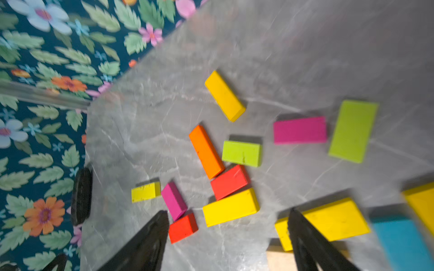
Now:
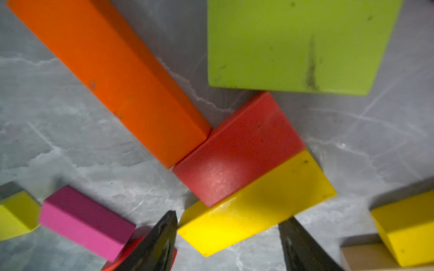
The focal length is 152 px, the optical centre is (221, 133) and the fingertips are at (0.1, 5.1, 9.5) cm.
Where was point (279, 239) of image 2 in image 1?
[241, 231]
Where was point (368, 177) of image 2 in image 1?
[273, 200]
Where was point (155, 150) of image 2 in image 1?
[207, 171]
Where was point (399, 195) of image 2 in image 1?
[287, 213]
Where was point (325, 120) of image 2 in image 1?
[255, 172]
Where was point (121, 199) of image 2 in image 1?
[187, 192]
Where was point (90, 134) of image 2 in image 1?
[189, 164]
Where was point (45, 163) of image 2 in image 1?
[171, 171]
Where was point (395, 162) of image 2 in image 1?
[281, 194]
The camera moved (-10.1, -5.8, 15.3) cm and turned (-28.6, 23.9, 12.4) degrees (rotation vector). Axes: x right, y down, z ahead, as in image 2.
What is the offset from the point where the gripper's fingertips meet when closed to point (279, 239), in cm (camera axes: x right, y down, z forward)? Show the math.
Match in image 1: (241, 231)
Lens distortion: small
With the camera's turn undone = (241, 231) rotated by (28.6, -23.9, -12.4) degrees = (188, 146)
Shift in y = 146 − 239 = -93 px
Pixels from centre = 146 − 133 = 13 px
Depth = (focal length × move down − pixels from centre × move ahead) ÷ shift = (152 × (-5.8) − 13 × 15.3) ÷ (-93) = (-881.6 − 198.9) ÷ (-93) = -1080.5 ÷ (-93) = 11.6 cm
Right of the camera ≈ 4.4 cm
Down from the camera ≈ 7.6 cm
From the fingertips = (right, down, depth) − fingertips = (4.4, 7.6, 11.6) − (0.1, 5.1, 9.5) = (4.3, 2.5, 2.1) cm
Between the fingers? no
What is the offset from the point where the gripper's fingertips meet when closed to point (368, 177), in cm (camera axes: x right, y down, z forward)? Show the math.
Match in image 1: (273, 200)
Lens distortion: small
With the camera's turn undone = (273, 200) rotated by (28.6, -23.9, -12.4) degrees = (209, 114)
Shift in x = 209 − 368 = -159 px
Pixels from centre = 209 − 221 = -12 px
Depth = (focal length × move right − pixels from centre × move ahead) ÷ shift = (152 × (-10.1) − (-12) × 15.3) ÷ (-159) = (-1535.2 − (-183.6)) ÷ (-159) = -1351.6 ÷ (-159) = 8.5 cm
Right of the camera ≈ 8.3 cm
Down from the camera ≈ 2.3 cm
From the fingertips = (right, down, depth) − fingertips = (8.3, 2.3, 8.5) − (0.1, 5.1, 9.5) = (8.2, -2.8, -1.0) cm
Between the fingers? no
